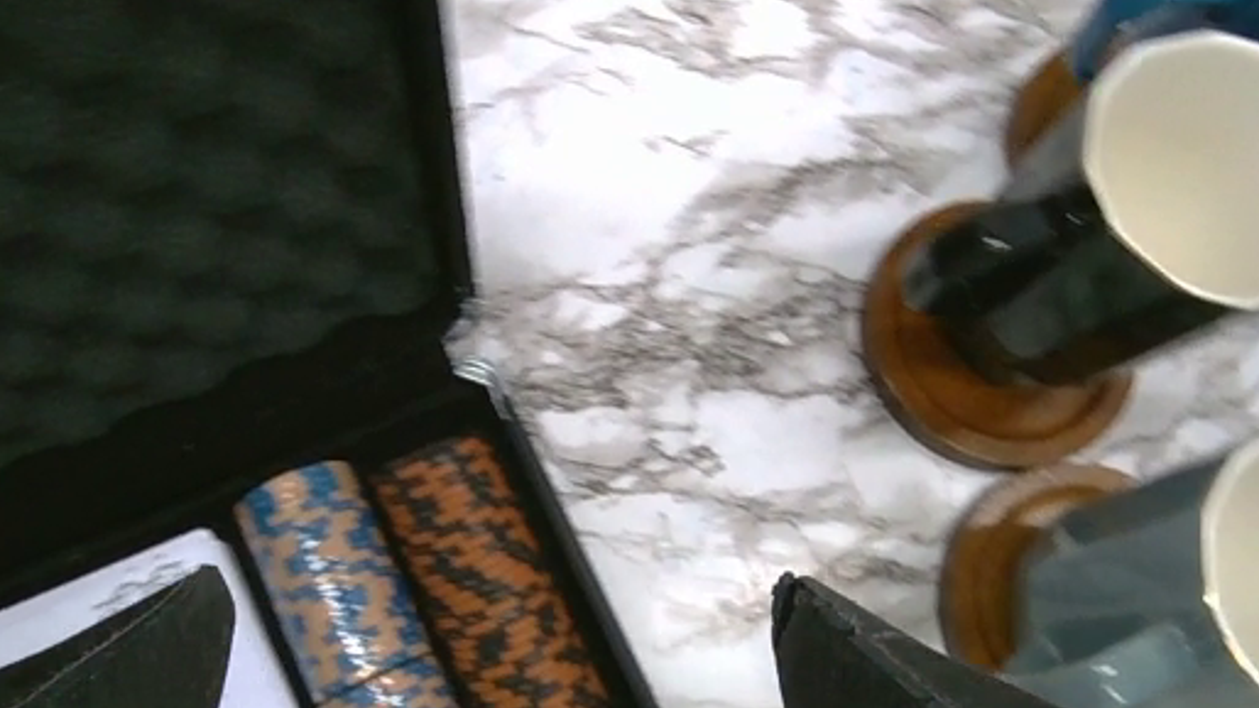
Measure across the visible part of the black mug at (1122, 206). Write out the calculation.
Actual span ≈ 7.1 cm
Opposite edges: (1049, 132), (1226, 311)
Span in the image = √((1226 − 1049)² + (311 − 132)²) = 252 px
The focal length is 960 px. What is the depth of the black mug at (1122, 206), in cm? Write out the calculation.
Distance = focal length × actual span ÷ span in the image = 960 × 7.1 ÷ 252 = 27.0 cm
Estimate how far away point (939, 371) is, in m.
0.362
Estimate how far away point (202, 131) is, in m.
0.223
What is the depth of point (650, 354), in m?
0.364
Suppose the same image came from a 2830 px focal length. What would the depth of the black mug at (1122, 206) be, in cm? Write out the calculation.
Distance = focal length × actual span ÷ span in the image = 2830 × 7.1 ÷ 252 = 79.7 cm
